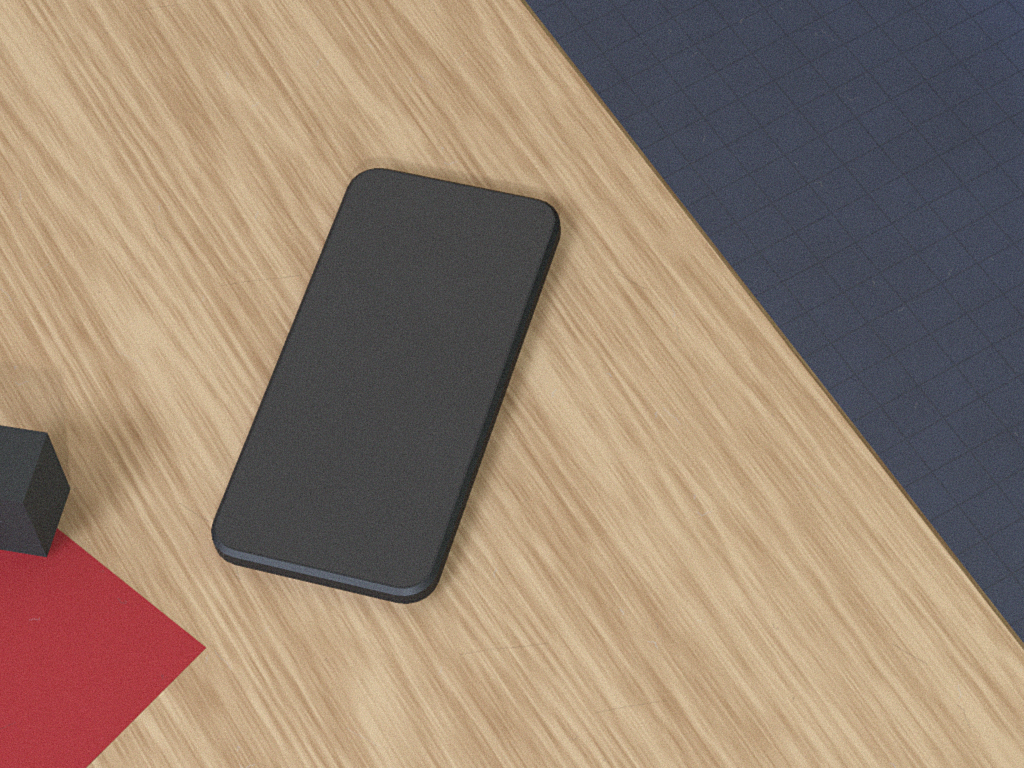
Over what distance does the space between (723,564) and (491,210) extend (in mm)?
141

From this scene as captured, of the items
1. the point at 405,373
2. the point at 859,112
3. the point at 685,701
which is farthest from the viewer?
the point at 859,112

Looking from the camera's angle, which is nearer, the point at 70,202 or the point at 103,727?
the point at 103,727

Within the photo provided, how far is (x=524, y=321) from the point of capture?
0.883 m

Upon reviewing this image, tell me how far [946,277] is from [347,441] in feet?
3.382

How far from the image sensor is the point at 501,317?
0.883m

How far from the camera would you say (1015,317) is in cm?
182.0

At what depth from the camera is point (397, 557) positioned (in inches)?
33.15

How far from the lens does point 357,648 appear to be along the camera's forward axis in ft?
2.745

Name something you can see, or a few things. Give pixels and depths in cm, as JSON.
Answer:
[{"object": "phone", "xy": [388, 386], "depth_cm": 87.3}]

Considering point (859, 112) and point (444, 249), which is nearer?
point (444, 249)

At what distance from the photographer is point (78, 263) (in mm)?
917

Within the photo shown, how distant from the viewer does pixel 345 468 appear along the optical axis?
0.859 metres

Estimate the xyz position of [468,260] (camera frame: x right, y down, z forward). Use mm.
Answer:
(-13, -38, 895)

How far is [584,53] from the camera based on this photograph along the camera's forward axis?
6.423 ft

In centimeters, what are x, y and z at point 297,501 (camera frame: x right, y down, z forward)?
(-6.3, 3.4, 85.5)

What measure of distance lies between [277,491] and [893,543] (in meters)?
0.180

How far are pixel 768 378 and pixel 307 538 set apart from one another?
5.77 inches
